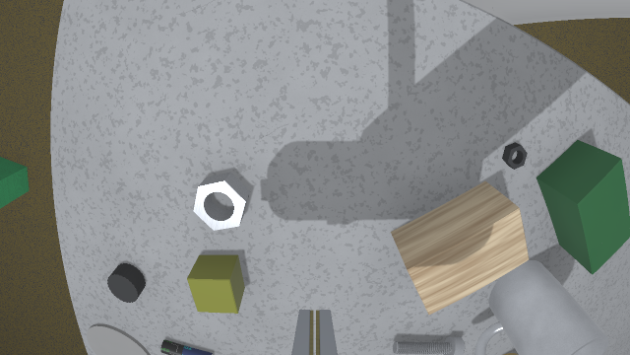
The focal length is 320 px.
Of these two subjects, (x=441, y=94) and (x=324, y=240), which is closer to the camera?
(x=441, y=94)

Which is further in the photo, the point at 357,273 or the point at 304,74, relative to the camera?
the point at 357,273

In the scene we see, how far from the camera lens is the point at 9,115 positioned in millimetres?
987

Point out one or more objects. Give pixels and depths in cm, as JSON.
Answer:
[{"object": "battery", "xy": [180, 349], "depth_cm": 25.9}, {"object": "cap", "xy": [126, 282], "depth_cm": 22.2}, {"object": "cube", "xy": [217, 284], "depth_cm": 20.3}, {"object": "nut", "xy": [216, 212], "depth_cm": 21.0}, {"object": "bolt", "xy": [431, 347], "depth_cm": 25.3}, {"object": "block", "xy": [462, 246], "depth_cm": 17.6}]

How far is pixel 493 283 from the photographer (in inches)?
9.74

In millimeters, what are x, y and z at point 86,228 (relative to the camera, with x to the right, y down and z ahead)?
(-195, 43, 225)

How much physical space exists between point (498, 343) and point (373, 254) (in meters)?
0.204

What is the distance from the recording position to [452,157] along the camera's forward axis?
207 mm

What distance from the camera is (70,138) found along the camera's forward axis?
0.198m

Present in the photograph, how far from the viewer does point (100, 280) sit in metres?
0.244

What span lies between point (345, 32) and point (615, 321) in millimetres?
534

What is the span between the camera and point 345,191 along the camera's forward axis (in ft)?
0.704

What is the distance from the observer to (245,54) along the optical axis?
183 mm

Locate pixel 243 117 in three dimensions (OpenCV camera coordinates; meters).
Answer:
(-0.045, -0.037, 0.197)

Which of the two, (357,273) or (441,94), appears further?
(357,273)

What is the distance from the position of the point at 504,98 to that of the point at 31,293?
2.328 meters

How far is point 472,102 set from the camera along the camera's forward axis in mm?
194

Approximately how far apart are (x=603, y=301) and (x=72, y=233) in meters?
0.595
